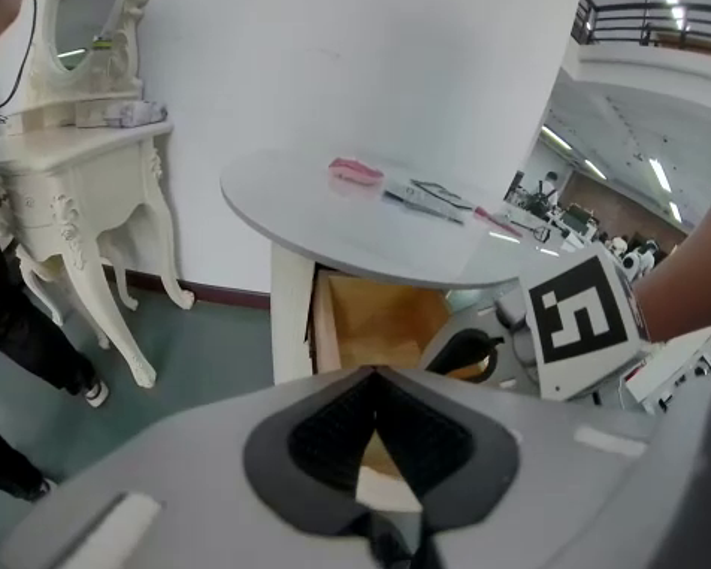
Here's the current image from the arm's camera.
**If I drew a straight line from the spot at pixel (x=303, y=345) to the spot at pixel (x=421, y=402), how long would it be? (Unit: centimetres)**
40.0 cm.

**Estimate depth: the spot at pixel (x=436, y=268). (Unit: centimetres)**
20.9 cm.

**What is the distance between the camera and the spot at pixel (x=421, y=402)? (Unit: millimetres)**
81 mm.

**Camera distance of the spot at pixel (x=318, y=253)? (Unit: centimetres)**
18.1 cm.

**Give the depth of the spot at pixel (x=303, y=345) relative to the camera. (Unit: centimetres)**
45.2 cm.

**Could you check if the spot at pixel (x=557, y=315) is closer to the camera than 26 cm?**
Yes.

